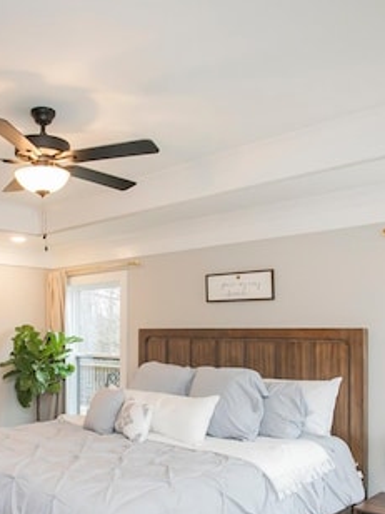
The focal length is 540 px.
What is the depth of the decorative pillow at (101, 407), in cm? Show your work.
Opposite edges: (112, 386), (96, 432)
Actual span ≈ 33.5 cm
Span in pixels = √((112 - 96)² + (432 - 386)²) = 49 px
Distance = focal length · actual span / span in pixels = 540 · 33.5 / 49 = 369.2 cm
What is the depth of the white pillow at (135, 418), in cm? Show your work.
Opposite edges: (133, 399), (133, 441)
Actual span ≈ 27.2 cm
Span in pixels = 441 - 399 = 42 px
Distance = focal length · actual span / span in pixels = 540 · 27.2 / 42 = 349.7 cm
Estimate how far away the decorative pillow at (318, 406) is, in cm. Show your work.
Opposite edges: (321, 379), (321, 436)
Actual span ≈ 37.1 cm
Span in pixels = 436 - 379 = 57 px
Distance = focal length · actual span / span in pixels = 540 · 37.1 / 57 = 351.5 cm
